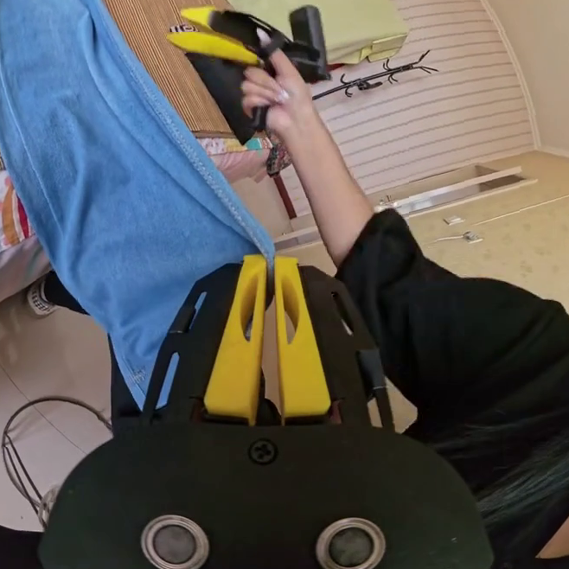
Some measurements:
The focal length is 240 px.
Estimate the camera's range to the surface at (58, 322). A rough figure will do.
61 centimeters
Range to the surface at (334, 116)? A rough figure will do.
222 centimeters
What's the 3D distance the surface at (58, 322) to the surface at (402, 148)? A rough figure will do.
315 centimeters
